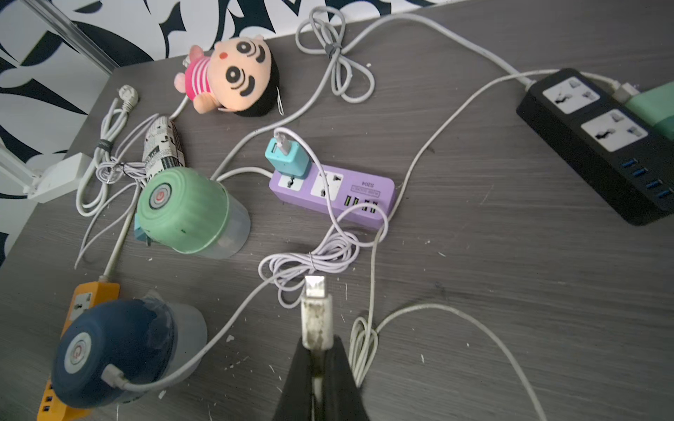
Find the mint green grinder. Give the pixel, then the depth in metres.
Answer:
(183, 211), 0.235 metres

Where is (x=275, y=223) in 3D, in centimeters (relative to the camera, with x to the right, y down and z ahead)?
(-6.9, 1.4, 32.9)

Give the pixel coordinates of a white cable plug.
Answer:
(315, 313)

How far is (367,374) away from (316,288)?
0.205 meters

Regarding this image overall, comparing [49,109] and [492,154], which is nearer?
[492,154]

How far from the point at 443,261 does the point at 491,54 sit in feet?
0.890

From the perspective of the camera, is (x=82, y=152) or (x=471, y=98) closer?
(x=471, y=98)

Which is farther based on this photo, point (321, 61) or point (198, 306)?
point (321, 61)

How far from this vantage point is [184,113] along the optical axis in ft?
1.613

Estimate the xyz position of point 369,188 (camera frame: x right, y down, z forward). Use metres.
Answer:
(0.051, -0.026, 0.270)

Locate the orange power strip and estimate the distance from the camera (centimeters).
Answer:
(93,295), 34.4 centimeters

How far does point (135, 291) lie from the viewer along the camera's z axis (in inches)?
14.30

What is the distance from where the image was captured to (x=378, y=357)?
235 mm

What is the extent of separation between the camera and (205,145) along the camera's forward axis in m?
0.433

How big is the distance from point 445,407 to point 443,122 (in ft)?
0.951

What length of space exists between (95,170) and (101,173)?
102 mm

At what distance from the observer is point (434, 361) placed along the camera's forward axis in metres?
0.221

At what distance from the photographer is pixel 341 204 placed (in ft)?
0.902

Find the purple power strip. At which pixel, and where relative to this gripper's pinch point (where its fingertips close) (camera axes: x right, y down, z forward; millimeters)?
(303, 194), offset (-27, -71, 199)

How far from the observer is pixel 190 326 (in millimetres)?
280

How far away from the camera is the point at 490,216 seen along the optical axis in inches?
9.80
